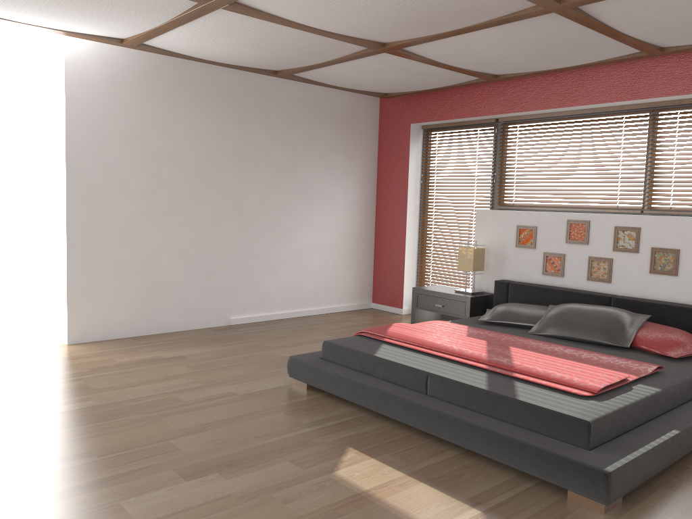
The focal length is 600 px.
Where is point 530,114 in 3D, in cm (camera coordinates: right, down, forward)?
(172, -135, 559)

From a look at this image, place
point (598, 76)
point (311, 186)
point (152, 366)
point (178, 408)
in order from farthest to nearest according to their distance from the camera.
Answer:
point (311, 186)
point (598, 76)
point (152, 366)
point (178, 408)

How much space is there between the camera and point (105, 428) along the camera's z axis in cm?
313

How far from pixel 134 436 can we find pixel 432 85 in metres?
4.10

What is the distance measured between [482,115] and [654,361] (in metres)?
2.99

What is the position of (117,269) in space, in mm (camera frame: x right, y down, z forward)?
(-1930, 89, 5070)

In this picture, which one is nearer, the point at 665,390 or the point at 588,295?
the point at 665,390

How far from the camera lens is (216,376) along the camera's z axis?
4.11 meters

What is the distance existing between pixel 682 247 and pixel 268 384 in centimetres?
315

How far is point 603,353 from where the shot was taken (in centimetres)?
365

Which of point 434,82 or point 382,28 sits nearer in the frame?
point 382,28

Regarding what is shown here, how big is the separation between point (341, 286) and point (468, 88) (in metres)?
2.50

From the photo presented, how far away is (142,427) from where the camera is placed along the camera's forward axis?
3165mm

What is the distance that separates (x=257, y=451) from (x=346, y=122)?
441 centimetres

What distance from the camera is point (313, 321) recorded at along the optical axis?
616 centimetres

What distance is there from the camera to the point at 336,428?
3.25 meters

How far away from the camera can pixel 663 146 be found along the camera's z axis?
473 cm

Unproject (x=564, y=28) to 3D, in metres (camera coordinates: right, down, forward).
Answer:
(1.38, -1.46, 3.79)

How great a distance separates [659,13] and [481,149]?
9.08 ft

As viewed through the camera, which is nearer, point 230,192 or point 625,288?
point 625,288

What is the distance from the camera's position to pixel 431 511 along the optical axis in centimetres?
239

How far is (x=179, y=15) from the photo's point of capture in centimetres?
381

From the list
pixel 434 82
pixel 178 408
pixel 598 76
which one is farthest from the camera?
pixel 434 82
